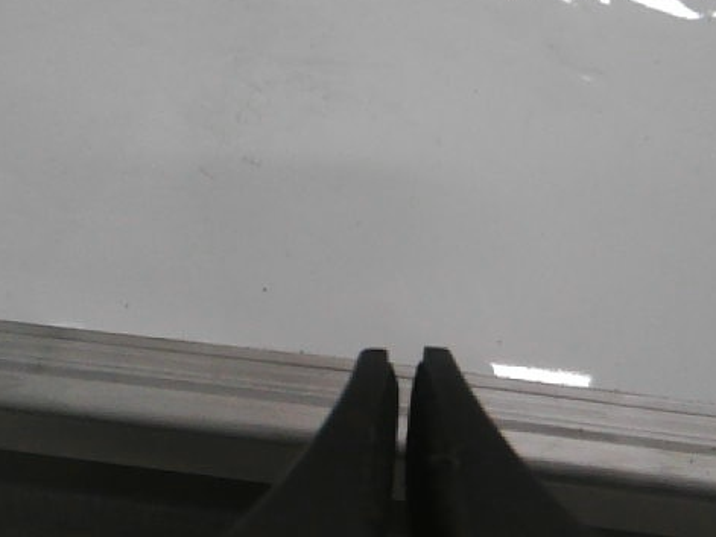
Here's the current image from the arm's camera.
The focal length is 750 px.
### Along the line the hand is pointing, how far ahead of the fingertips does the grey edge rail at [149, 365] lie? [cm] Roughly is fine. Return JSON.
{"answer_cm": 6}

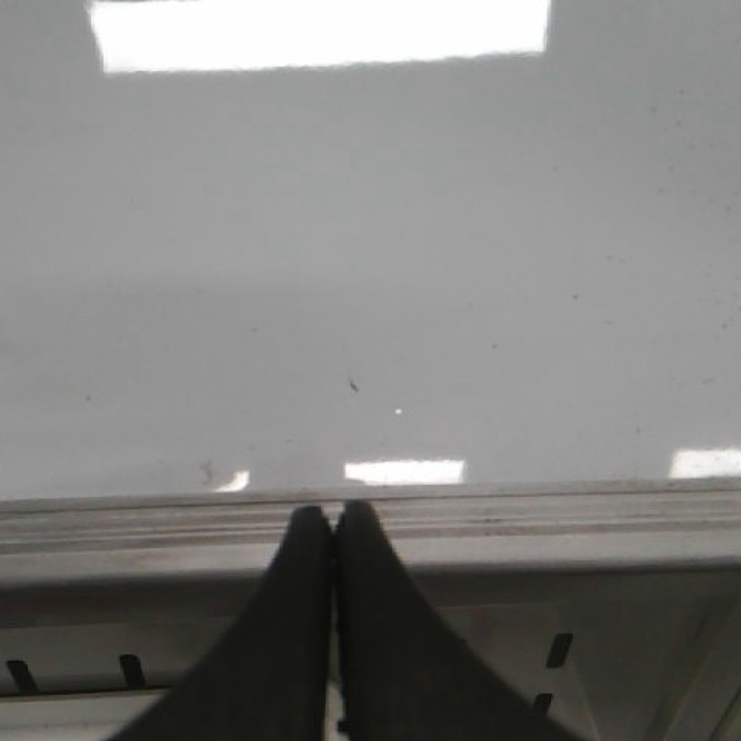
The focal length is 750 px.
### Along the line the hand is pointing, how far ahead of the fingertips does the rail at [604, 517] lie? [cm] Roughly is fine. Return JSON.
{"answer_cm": 5}

